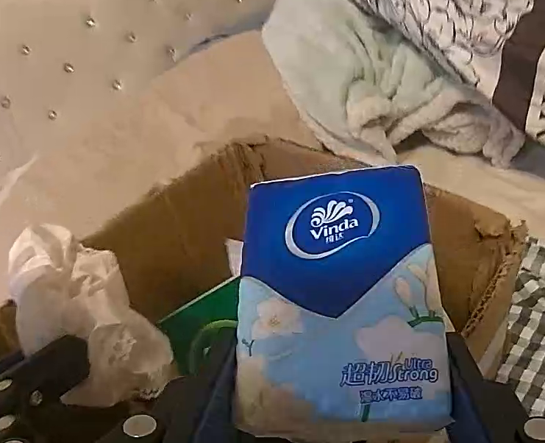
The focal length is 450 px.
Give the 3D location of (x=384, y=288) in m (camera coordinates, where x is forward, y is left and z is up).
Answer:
(0.105, -0.026, -0.016)

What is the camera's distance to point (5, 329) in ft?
0.803

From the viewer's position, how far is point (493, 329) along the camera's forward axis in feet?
0.655

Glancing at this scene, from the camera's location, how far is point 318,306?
0.352 feet

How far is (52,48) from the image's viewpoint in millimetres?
941

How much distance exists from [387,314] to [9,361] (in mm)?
141

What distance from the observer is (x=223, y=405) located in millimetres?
95

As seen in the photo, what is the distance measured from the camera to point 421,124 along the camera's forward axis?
51.7 cm

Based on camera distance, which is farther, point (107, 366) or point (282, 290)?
point (107, 366)

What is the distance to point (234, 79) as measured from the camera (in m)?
0.573

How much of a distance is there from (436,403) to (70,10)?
1.156 metres

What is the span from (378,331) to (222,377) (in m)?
0.037

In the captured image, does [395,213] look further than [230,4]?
No

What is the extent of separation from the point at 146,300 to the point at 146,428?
9.34 inches

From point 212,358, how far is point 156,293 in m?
0.218

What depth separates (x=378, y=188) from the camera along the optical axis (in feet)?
0.397

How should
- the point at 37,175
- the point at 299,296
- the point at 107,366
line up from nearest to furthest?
the point at 299,296 < the point at 107,366 < the point at 37,175

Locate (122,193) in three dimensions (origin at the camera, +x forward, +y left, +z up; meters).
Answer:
(0.465, 0.160, 0.029)

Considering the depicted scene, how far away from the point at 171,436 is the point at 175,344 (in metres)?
0.176

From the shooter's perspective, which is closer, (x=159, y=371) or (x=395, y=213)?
(x=395, y=213)

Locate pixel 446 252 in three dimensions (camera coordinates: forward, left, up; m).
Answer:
(0.255, -0.103, -0.019)

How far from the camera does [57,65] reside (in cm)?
95.9

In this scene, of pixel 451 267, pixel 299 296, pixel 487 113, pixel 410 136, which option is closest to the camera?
pixel 299 296
